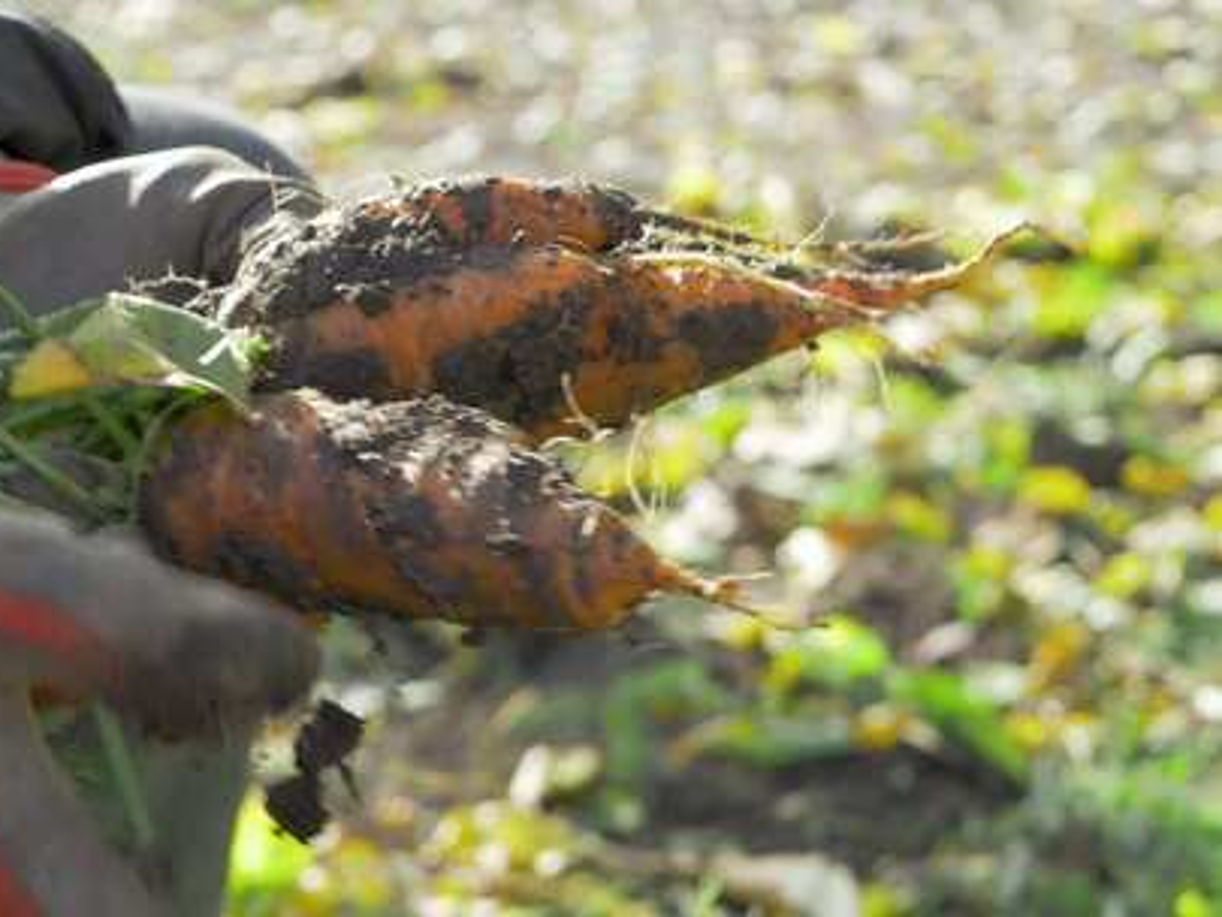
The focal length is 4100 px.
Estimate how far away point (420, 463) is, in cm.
89.1
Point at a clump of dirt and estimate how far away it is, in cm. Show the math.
Location: (312, 764)
Opposite edges: (288, 831), (342, 707)
Span in the image = √((342 - 288)² + (831 - 707)²) = 135 px
Actual span ≈ 3.1 cm
Distance from the camera = focal length · actual span / span in the image = 4100 · 3.1 / 135 = 94.1 cm
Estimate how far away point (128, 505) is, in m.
0.916
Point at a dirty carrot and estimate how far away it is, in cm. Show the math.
Location: (396, 514)
Opposite edges: (155, 472), (704, 586)
Span in the image = √((704 - 155)² + (586 - 472)²) = 561 px
Actual span ≈ 12.3 cm
Distance from the camera = focal length · actual span / span in the image = 4100 · 12.3 / 561 = 89.9 cm
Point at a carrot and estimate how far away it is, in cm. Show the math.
Location: (547, 300)
Opposite edges: (221, 300), (1006, 239)
Span in the image = √((1006 - 221)² + (300 - 239)²) = 787 px
Actual span ≈ 18.3 cm
Distance from the camera = focal length · actual span / span in the image = 4100 · 18.3 / 787 = 95.3 cm
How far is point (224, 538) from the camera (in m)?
0.903
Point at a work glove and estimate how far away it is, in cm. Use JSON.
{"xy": [64, 233], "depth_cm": 99.6}
